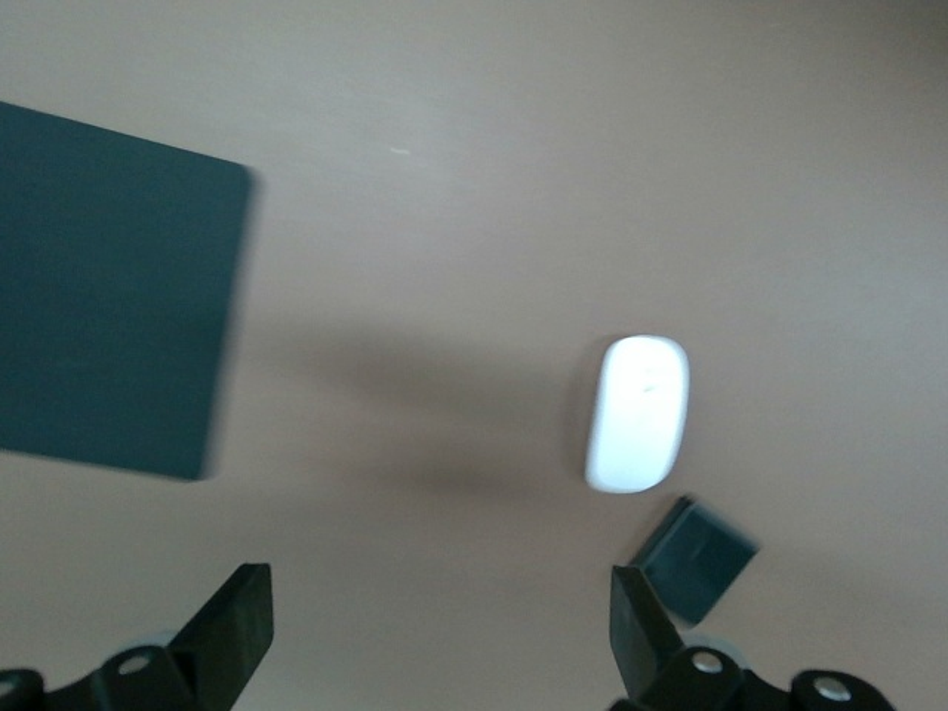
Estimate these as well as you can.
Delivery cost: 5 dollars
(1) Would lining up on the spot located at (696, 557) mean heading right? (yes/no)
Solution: Yes.
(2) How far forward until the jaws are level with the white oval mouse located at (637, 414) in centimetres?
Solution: Roughly 23.7 centimeters.
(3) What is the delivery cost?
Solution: 5 dollars
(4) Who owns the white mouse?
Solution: I can't tell who owns it from the photo.
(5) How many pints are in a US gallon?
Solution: 8 pints
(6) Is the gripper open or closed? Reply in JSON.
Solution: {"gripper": "open"}
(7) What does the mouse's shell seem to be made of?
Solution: Smooth, glossy plastic, it seems
